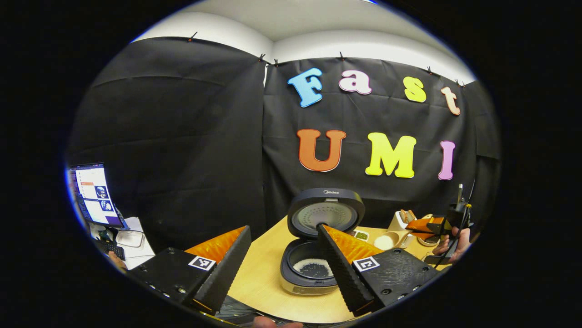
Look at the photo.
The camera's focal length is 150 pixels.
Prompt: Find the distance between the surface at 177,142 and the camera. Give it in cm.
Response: 57.4cm.

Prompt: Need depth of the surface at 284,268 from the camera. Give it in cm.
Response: 31.0cm.

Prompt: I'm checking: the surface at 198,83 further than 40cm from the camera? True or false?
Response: True.

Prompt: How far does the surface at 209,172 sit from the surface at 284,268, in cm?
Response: 69.1cm.

